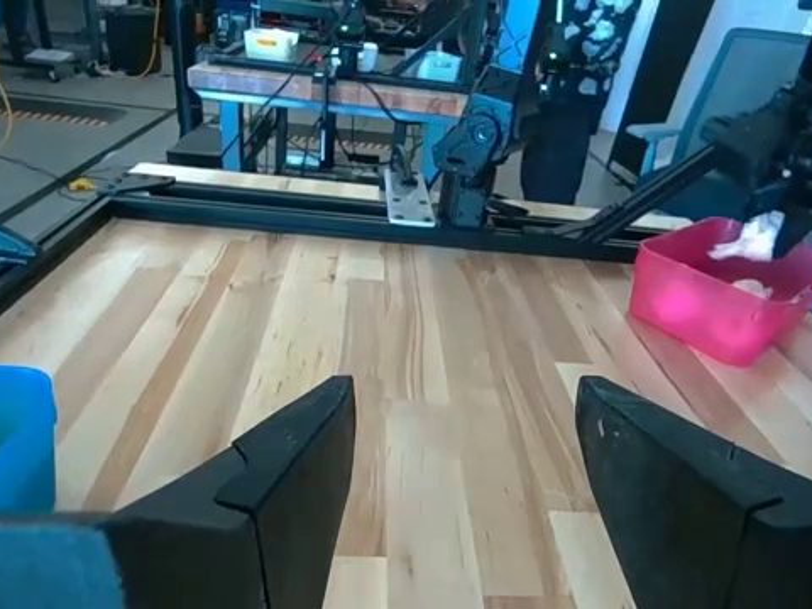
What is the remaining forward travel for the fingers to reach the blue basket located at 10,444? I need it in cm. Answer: 8.5 centimetres
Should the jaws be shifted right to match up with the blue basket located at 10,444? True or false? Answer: false
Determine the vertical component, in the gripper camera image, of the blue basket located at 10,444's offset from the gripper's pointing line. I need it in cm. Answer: down by 6.7 centimetres
